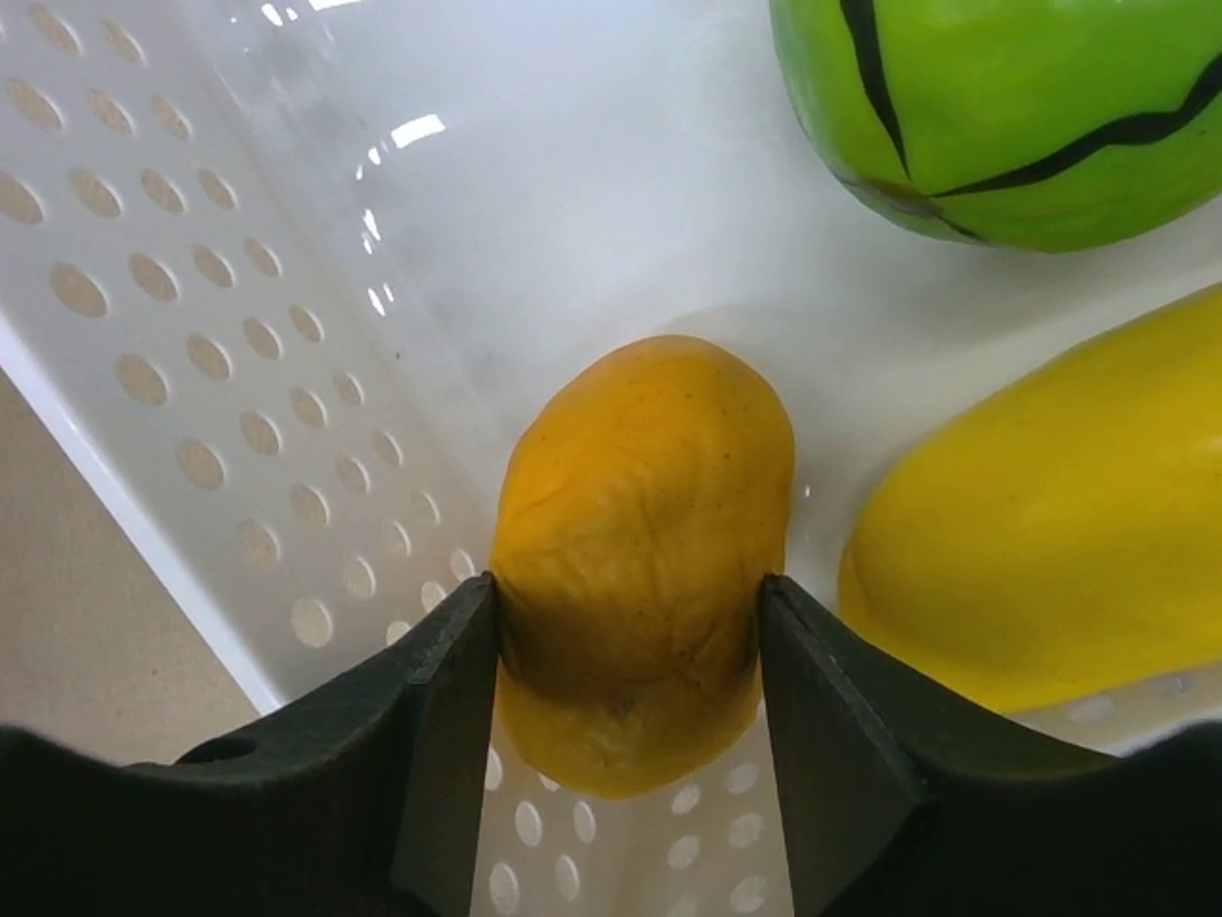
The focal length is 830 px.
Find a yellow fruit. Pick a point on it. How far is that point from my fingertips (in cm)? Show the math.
Where the fingertips would meet: at (630, 617), depth ≈ 14.8 cm
Yellow fruit: at (1169, 505), depth ≈ 12.6 cm
Ahead = object depth - fingertip depth = 12.6 - 14.8 = -2.2 cm
Right of the fingertips ≈ 8.3 cm
Down from the fingertips ≈ -2.1 cm
Total distance = √(ahead² + right² + down²) = √((-2.2)² + 8.3² + (-2.1)²) = 8.8 cm
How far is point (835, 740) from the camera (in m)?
0.087
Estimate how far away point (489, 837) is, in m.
0.148
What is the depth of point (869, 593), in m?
0.153
